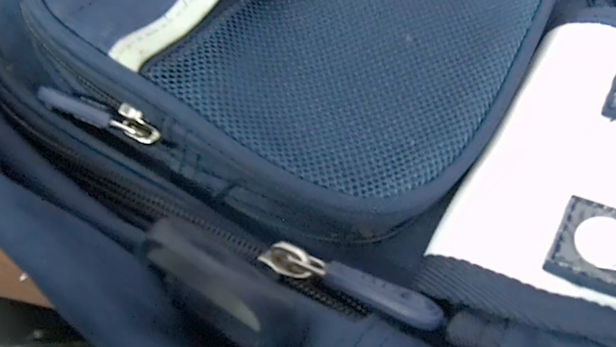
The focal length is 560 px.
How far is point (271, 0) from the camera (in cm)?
16.7
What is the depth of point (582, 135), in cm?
16.1
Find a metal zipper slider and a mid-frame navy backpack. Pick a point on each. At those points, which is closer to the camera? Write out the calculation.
Metal zipper slider: pixel (394, 301), depth ~ 13.4 cm
Mid-frame navy backpack: pixel (578, 158), depth ~ 15.7 cm
Compare the depths: 13.4 < 15.7
Answer: metal zipper slider
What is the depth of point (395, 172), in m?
0.145
